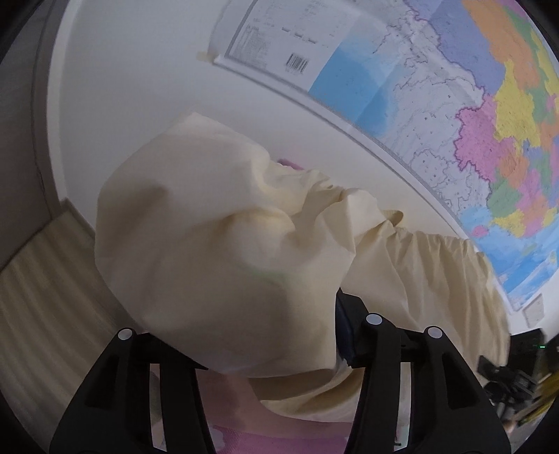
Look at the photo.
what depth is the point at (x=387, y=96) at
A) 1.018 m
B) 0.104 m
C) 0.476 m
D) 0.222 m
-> D
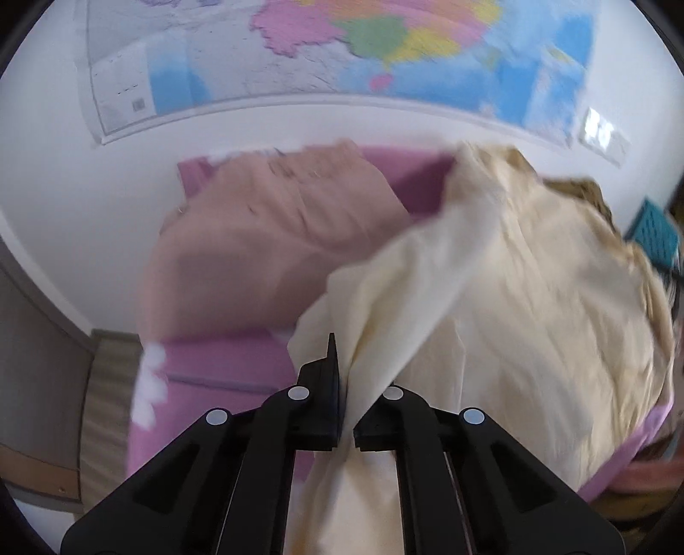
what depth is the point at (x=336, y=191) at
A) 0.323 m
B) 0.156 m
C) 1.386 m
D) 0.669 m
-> A
